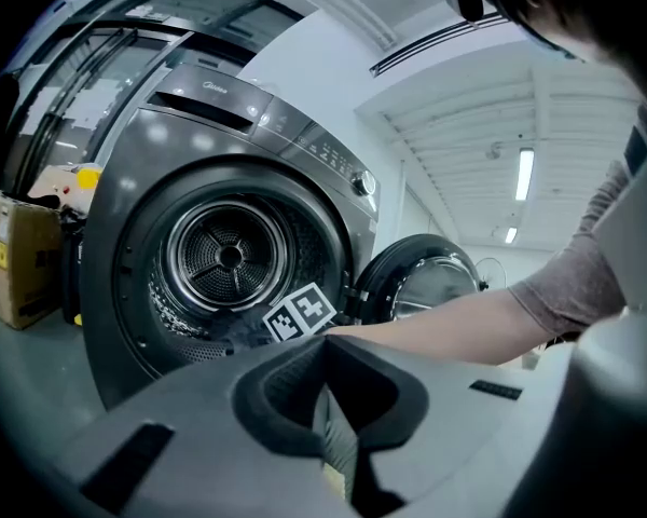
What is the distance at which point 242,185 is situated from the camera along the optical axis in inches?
9.18

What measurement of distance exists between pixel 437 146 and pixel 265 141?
9.002ft

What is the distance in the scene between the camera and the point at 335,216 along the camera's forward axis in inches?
13.91

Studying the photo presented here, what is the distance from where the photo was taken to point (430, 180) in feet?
8.43

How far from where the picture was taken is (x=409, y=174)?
2332 millimetres

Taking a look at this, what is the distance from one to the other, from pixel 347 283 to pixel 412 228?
2.84m

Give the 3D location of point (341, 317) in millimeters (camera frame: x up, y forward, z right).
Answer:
(-148, 393, 45)

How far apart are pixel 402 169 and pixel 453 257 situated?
92.00 inches

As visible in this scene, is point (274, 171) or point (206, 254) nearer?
point (274, 171)

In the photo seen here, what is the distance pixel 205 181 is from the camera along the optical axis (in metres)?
0.20

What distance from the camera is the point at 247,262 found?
691 millimetres

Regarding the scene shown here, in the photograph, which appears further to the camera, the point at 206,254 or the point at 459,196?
the point at 459,196

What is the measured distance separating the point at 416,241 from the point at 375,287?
6.40 inches

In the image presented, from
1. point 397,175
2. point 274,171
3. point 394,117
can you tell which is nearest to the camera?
point 274,171

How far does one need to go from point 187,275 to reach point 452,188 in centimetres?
394.2

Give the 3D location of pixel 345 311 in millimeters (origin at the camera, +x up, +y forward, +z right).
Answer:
(-133, 399, 56)

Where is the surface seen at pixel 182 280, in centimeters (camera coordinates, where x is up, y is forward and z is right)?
(-8.6, 52.2, -55.6)

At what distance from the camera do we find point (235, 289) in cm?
66.9

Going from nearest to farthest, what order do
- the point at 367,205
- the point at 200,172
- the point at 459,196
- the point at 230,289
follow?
1. the point at 200,172
2. the point at 367,205
3. the point at 230,289
4. the point at 459,196

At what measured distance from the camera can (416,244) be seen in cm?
37.9

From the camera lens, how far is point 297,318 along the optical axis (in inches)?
8.50

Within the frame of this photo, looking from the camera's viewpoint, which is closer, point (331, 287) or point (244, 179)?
point (244, 179)

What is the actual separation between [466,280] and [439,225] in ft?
14.13
